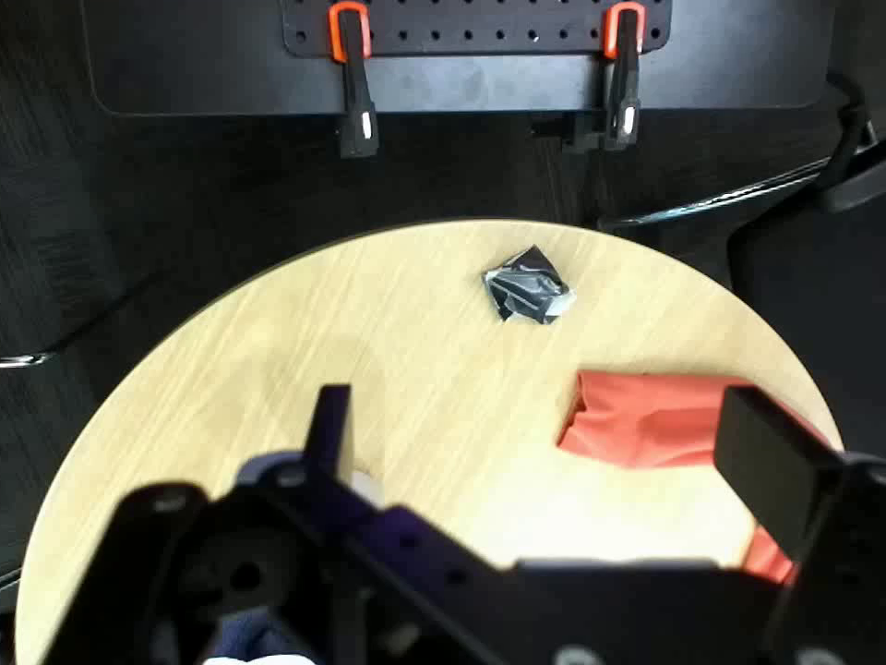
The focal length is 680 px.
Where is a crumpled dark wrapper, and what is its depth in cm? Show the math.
Pixel: (529, 289)
Opposite edges: (509, 259), (547, 323)
Span in the image = √((547 - 509)² + (323 - 259)²) = 74 px
Physical span ≈ 6.9 cm
Distance from the camera = focal length × physical span / span in the image = 680 × 6.9 / 74 = 63.4 cm
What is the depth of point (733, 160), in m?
1.402
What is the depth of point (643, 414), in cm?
67.7
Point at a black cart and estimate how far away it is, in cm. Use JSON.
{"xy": [206, 69], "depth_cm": 54.3}
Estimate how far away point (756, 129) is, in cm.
139.1
